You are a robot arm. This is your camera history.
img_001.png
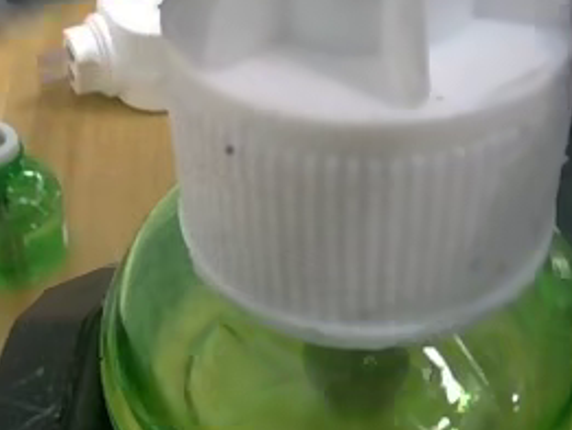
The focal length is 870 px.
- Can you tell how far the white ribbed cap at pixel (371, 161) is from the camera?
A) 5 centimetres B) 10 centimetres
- A
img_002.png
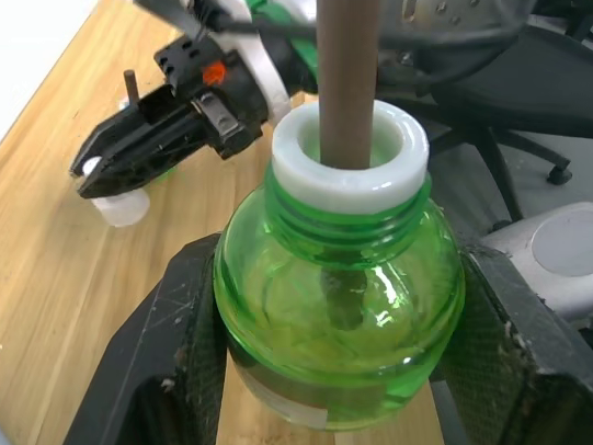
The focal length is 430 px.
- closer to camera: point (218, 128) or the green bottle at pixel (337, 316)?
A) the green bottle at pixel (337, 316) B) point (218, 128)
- A
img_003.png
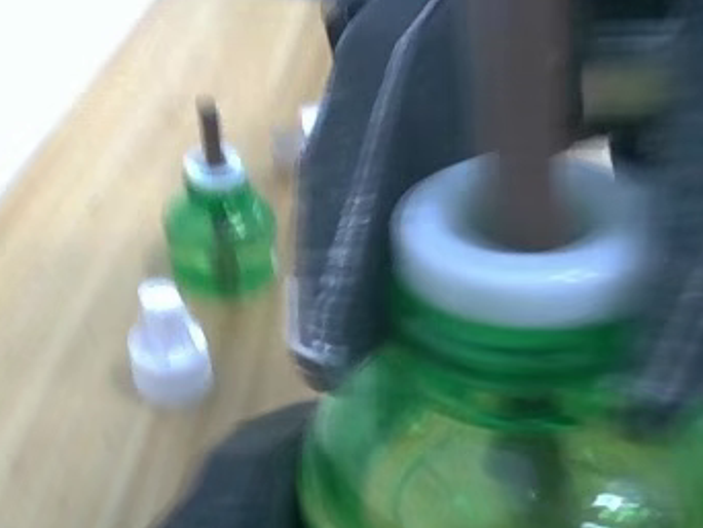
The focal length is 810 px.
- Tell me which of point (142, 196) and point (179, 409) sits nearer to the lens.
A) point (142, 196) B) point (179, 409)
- B
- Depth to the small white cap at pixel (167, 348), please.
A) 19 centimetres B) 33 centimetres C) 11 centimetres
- B
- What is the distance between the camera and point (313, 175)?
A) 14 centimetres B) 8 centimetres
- B
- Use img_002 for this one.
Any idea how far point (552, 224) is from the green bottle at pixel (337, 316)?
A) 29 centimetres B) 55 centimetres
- A
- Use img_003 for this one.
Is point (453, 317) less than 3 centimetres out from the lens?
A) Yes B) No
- B
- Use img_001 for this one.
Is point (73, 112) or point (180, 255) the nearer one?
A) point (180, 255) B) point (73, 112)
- A
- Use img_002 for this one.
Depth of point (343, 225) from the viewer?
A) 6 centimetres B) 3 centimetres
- A
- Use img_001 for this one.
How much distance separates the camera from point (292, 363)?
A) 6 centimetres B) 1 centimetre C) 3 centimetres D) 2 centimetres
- A
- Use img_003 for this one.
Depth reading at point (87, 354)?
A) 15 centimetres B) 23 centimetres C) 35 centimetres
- C
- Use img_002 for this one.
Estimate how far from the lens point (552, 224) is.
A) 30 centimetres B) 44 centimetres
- A
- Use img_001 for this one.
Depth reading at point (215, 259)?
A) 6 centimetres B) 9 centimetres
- A
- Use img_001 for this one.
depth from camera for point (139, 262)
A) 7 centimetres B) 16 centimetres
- A
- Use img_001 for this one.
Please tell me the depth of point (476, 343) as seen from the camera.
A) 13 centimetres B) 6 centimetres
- B
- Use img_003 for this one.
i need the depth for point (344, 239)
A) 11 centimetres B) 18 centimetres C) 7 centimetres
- C
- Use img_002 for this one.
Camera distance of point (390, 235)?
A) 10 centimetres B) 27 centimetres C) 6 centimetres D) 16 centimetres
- C
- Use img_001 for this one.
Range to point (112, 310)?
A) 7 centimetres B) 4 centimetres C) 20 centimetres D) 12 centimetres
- A
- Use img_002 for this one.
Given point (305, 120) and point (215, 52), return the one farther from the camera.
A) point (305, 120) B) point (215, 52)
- B
